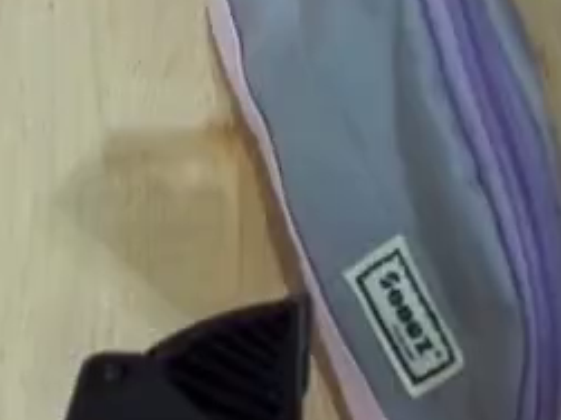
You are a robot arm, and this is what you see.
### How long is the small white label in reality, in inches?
About 1.5 inches

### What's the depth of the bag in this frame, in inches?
About 8.5 inches

